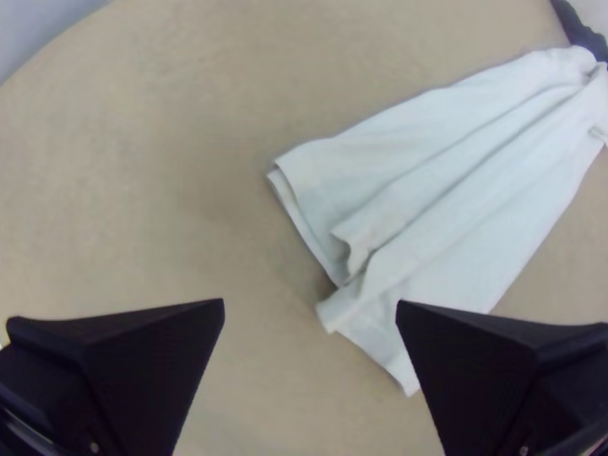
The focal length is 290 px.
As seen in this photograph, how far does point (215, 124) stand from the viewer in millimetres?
192

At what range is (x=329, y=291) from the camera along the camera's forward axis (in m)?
0.197

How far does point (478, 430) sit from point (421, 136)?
8.36 inches

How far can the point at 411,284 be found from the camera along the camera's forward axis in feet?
0.674

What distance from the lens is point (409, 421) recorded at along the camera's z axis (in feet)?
0.660

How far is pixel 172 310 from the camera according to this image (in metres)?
0.075

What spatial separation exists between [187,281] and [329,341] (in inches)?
4.22

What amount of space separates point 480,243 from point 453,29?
230mm

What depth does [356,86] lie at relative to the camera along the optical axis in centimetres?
20.8

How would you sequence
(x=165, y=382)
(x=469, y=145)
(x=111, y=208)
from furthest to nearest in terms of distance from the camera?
(x=469, y=145) → (x=111, y=208) → (x=165, y=382)

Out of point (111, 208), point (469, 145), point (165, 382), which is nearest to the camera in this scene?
point (165, 382)

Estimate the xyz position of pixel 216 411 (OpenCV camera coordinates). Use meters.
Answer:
(-0.067, 0.138, 0.181)

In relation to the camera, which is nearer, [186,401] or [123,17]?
[186,401]

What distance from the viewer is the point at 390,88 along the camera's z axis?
8.38 inches

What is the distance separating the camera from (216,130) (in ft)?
0.629

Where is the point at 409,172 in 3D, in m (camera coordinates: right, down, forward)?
(0.080, -0.042, 0.210)

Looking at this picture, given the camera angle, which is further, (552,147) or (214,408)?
(552,147)

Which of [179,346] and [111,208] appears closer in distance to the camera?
[179,346]

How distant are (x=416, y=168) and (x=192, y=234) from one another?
0.563 ft

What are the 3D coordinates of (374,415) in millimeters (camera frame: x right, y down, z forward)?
(57, 153, 197)

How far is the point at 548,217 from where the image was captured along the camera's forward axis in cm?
23.5

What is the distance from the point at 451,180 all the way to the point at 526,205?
4.11 inches

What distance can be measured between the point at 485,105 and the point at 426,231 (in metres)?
0.150
